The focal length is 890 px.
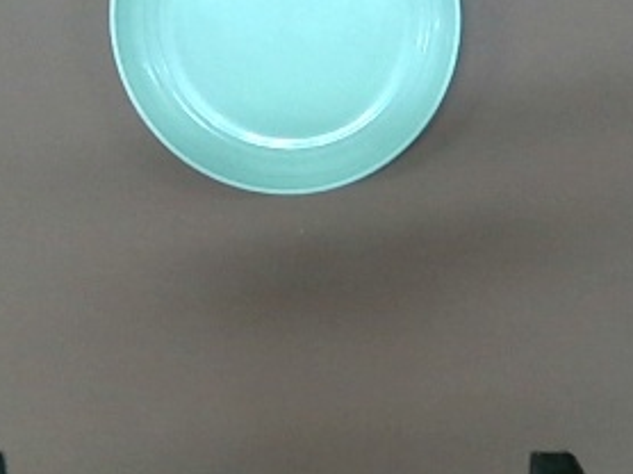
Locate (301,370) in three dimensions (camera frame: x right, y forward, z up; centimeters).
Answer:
(-0.9, 57.7, -8.4)

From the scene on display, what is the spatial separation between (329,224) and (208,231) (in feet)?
0.25

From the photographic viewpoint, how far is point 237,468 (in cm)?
60.1

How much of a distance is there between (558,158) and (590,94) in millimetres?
42

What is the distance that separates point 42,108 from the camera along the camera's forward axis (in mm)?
533

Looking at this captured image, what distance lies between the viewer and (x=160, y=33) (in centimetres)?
50.0

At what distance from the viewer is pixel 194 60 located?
0.51 m

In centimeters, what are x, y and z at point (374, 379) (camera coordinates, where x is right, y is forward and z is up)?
(3.7, 57.6, -9.0)

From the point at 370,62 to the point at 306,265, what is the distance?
0.438 ft

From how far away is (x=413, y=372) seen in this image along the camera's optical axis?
1.881ft

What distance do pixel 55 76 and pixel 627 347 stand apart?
0.39 m

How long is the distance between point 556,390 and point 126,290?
280mm

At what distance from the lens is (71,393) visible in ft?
1.94

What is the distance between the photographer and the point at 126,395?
589 millimetres

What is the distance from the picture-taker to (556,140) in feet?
1.72

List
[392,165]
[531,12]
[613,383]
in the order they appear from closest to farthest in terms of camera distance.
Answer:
1. [531,12]
2. [392,165]
3. [613,383]

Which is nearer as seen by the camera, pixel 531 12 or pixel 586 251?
pixel 531 12

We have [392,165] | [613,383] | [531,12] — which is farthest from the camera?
[613,383]

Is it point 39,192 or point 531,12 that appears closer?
point 531,12

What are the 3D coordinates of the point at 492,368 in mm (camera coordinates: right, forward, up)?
(112, 570, -82)

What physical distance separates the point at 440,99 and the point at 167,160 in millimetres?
170

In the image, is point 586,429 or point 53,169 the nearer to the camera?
point 53,169

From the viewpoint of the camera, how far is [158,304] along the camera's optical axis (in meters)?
0.57
